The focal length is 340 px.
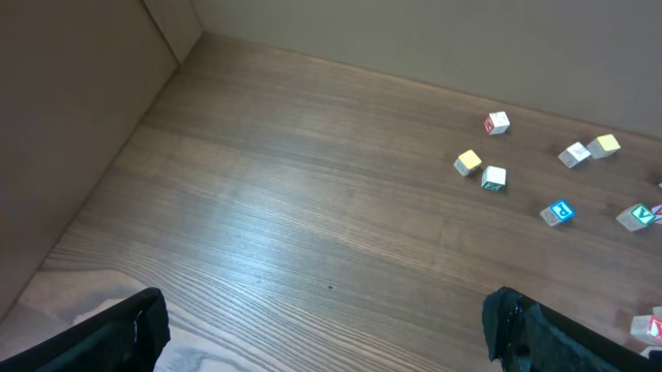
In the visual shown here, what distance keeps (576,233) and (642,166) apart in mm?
195

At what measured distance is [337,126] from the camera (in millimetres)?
670

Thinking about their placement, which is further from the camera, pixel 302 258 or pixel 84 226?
pixel 84 226

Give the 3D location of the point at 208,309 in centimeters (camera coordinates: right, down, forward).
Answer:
(-19.6, 19.7, 53.3)

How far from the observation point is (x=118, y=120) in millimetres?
641

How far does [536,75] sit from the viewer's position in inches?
23.43

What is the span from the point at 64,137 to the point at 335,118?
0.469 meters

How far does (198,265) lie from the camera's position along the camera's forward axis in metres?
0.565

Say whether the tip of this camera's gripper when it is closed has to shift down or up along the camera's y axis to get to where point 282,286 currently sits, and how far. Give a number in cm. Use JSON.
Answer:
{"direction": "down", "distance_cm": 12.9}

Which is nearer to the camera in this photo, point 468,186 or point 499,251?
point 499,251

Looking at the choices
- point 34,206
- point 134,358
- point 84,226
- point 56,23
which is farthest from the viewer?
point 84,226

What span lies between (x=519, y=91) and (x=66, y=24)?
769mm

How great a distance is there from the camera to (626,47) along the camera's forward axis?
0.498 m

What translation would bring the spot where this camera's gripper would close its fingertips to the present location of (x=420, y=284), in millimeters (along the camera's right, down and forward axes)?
(143, 123, 440)

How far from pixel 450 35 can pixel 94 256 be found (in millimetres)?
731

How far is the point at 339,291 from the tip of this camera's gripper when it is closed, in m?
0.461

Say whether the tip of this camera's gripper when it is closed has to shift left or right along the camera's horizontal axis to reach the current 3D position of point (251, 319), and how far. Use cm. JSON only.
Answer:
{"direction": "left", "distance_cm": 12.4}

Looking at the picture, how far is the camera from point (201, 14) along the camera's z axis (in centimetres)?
75.6

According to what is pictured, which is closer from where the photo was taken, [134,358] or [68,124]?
[134,358]

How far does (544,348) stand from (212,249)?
56.5 cm

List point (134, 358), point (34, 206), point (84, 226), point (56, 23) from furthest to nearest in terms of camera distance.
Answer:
1. point (84, 226)
2. point (34, 206)
3. point (56, 23)
4. point (134, 358)

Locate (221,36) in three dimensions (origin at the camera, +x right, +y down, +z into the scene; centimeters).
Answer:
(-26.1, -35.7, 79.5)

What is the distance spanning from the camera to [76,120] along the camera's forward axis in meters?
0.554

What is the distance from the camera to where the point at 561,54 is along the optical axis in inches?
21.38

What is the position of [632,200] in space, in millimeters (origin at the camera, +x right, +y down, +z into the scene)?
(521, 25, 575)

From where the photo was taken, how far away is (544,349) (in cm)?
7.5

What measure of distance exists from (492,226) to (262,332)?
41.5 cm
